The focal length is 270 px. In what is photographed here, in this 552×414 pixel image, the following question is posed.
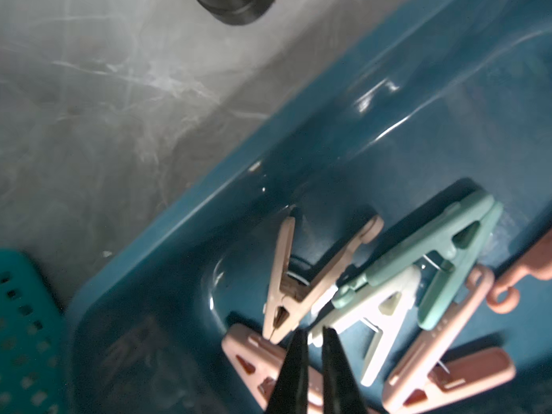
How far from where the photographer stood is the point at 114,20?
0.135 meters

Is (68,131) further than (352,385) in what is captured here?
Yes

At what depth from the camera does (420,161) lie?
0.341 feet

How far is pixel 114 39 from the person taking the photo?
0.138m

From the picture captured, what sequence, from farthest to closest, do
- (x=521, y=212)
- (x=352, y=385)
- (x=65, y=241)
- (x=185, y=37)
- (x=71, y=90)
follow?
(x=65, y=241) > (x=71, y=90) > (x=185, y=37) > (x=521, y=212) > (x=352, y=385)

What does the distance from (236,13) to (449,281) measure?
13.3cm

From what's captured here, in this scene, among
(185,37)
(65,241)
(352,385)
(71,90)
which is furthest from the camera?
(65,241)

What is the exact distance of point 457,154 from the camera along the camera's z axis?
0.099 meters

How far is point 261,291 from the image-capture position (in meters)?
0.141

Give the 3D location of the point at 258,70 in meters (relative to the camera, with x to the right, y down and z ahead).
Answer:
(-0.007, -0.057, 0.119)

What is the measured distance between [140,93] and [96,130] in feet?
0.114

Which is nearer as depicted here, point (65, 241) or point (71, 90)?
point (71, 90)

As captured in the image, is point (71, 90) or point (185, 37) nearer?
point (185, 37)

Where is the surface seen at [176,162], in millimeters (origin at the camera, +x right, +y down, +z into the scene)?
(-49, -22, 143)

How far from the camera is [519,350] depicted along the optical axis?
0.359 feet

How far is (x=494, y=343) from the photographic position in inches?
4.42

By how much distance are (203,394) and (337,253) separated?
9.5cm

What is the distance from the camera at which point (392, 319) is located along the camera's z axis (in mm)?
114

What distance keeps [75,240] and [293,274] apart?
13.7cm

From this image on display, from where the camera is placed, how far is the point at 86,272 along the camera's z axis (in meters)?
0.181

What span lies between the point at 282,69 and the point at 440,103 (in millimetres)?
67

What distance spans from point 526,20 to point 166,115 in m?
0.155

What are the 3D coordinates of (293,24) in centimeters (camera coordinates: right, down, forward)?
(0.8, -7.2, 10.9)
